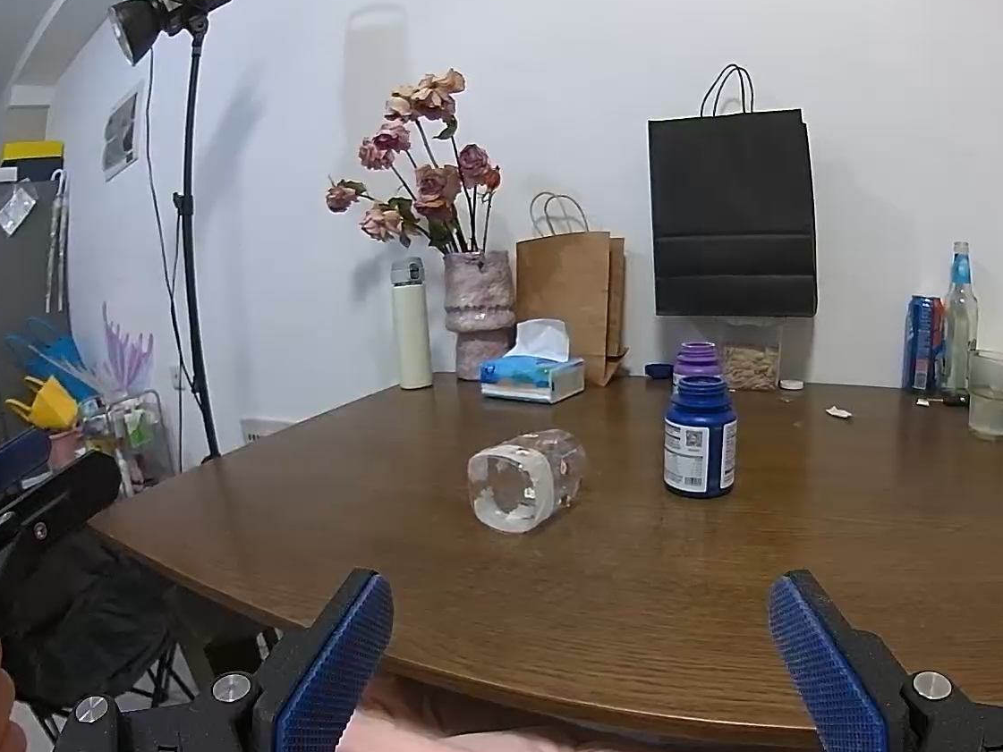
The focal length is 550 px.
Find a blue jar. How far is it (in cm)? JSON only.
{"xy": [701, 426], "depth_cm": 44.7}
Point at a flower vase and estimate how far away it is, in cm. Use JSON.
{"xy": [478, 276], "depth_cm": 94.2}
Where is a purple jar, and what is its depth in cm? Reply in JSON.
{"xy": [696, 358], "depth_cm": 65.9}
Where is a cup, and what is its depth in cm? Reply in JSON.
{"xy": [994, 374], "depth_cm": 54.6}
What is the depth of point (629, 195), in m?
0.926
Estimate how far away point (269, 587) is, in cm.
33.4
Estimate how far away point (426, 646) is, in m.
0.284
